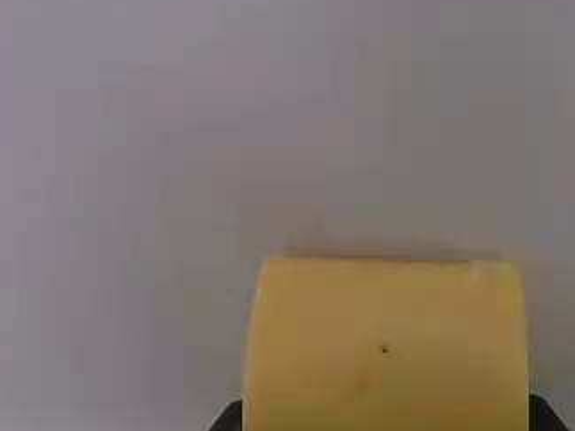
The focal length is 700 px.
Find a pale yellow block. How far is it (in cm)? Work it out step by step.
Position in the image: (388, 371)
Endpoints: (244, 430), (526, 430)
Size in pixels = 526 - 244 = 282 px
Physical size ≈ 3.2 cm
Depth = focal length * physical size / size in pixels = 700 * 3.2 / 282 = 7.9 cm
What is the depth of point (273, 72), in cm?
8.1
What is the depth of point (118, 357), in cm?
10.1
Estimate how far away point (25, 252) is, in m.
0.10
